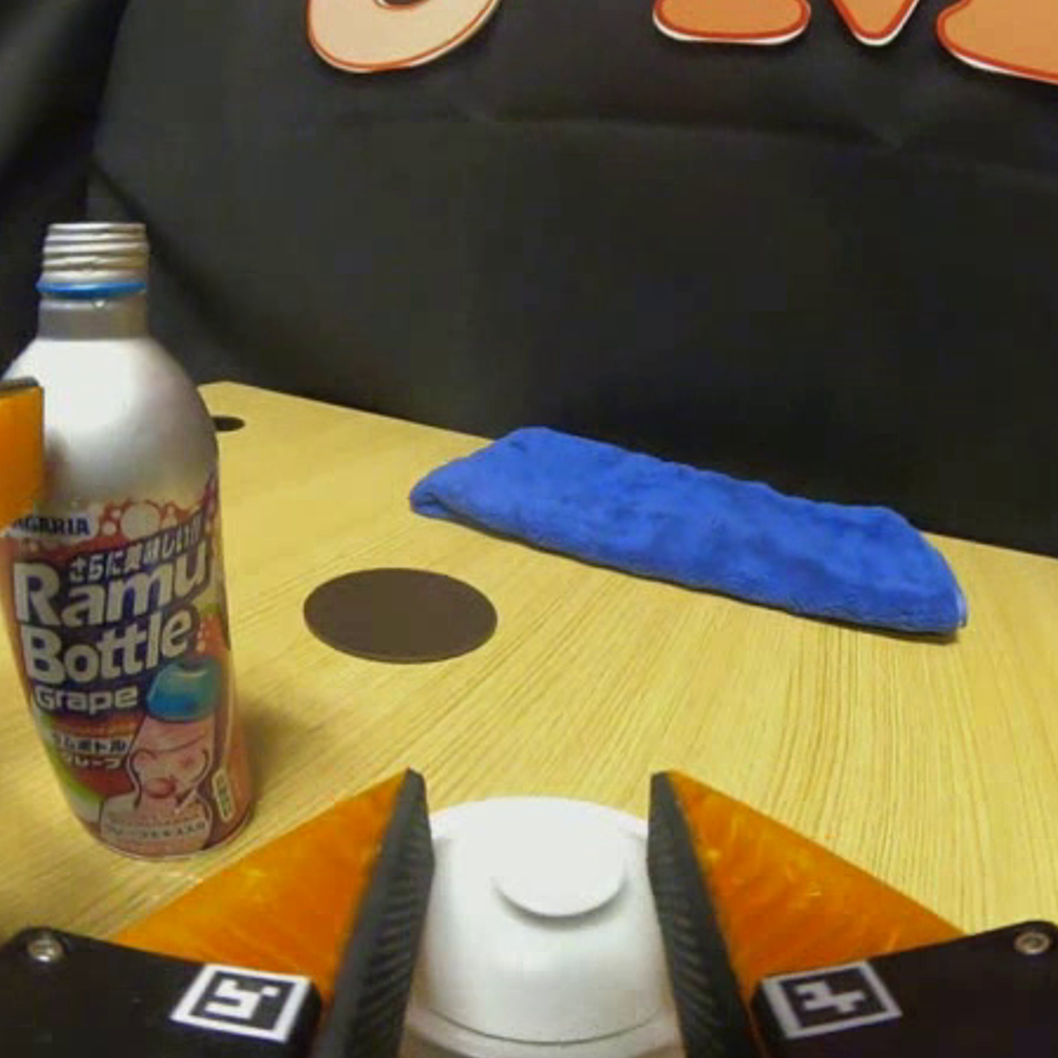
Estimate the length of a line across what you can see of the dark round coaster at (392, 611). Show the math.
Real size ≈ 10.0 cm
Edge pixels: (305, 616), (496, 616)
Size in the image = 496 - 305 = 191 px
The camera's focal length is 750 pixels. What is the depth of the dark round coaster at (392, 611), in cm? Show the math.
Depth = focal length × real size / size in the image = 750 × 10.0 / 191 = 39.3 cm
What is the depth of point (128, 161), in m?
0.742
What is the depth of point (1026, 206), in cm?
40.1
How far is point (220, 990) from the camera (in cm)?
6.1
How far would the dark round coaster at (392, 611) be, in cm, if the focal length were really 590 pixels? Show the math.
Depth = focal length × real size / size in the image = 590 × 10.0 / 191 = 30.9 cm
